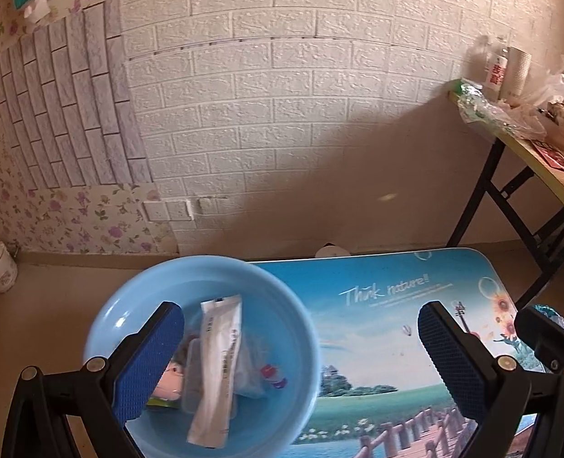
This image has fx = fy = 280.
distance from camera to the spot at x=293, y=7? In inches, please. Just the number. 19.7
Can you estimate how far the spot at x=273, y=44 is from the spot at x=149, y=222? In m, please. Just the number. 0.738
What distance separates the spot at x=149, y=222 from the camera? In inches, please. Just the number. 37.7
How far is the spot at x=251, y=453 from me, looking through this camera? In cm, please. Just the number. 17.6
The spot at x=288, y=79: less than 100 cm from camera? Yes
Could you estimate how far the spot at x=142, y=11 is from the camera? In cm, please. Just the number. 47.0
